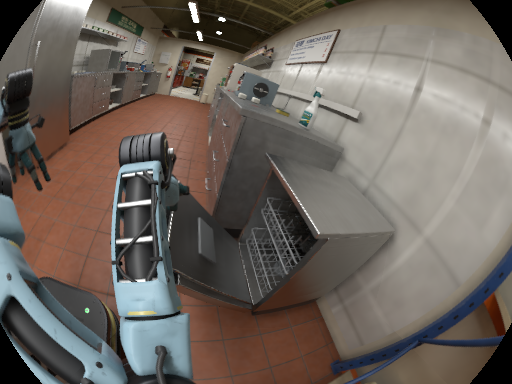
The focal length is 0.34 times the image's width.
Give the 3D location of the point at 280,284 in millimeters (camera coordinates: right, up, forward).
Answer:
(90, -340, 571)

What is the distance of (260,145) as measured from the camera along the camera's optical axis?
844mm

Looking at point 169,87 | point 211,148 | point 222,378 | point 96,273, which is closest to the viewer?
point 222,378

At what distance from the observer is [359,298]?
2.270 feet

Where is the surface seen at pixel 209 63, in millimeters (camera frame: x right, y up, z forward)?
(-3337, 9222, 9730)

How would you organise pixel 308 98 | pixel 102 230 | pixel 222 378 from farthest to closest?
pixel 308 98 > pixel 102 230 > pixel 222 378

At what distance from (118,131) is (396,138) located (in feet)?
10.051

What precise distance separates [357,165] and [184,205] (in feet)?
3.040

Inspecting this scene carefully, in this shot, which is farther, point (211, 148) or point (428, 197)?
point (211, 148)

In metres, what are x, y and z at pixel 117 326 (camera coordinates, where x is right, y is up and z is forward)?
(-0.579, -0.563, 0.396)

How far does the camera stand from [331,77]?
110.7 centimetres

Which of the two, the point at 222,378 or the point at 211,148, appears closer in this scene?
the point at 222,378

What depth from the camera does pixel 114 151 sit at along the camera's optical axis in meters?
1.482

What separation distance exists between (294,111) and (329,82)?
513 mm

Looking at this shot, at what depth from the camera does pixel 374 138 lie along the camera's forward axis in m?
0.776

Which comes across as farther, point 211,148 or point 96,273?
point 211,148

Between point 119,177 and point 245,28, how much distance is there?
1417.4 centimetres

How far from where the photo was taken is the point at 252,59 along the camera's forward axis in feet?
8.780

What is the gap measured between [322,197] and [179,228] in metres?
0.492

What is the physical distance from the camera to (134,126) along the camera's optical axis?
85.78 inches

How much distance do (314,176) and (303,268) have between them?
39.3cm

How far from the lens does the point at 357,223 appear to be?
19.95 inches

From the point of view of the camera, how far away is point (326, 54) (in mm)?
1123
